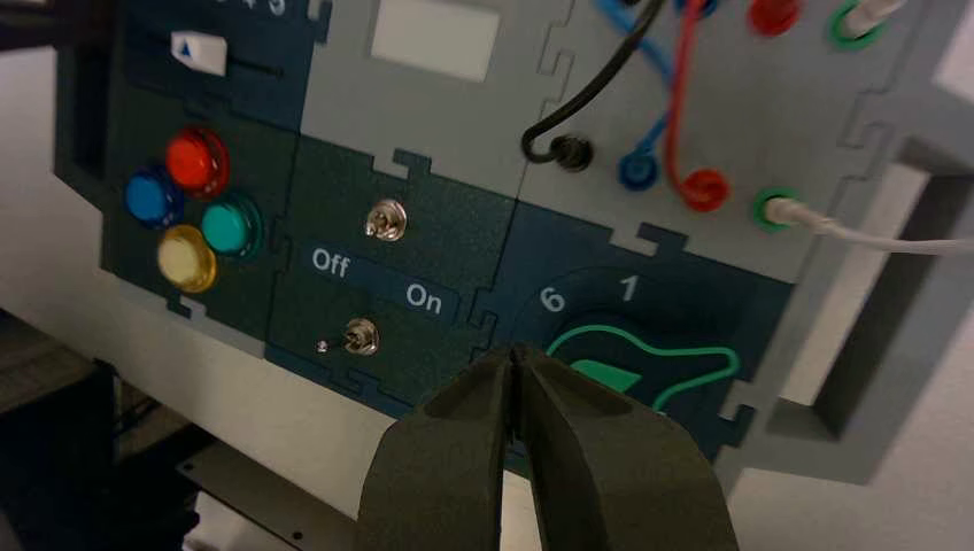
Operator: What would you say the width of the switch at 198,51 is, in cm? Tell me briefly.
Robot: Approximately 1.5 cm.
